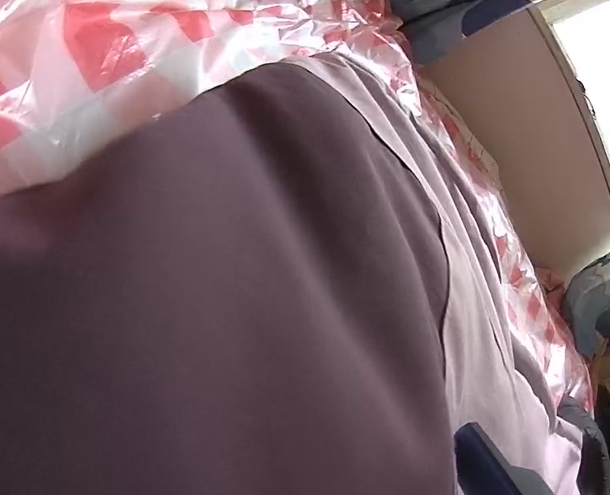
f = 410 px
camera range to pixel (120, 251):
89 millimeters
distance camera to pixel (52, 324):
75 millimeters
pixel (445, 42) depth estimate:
817 millimeters
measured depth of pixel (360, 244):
124 millimeters
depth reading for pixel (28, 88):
130 millimeters
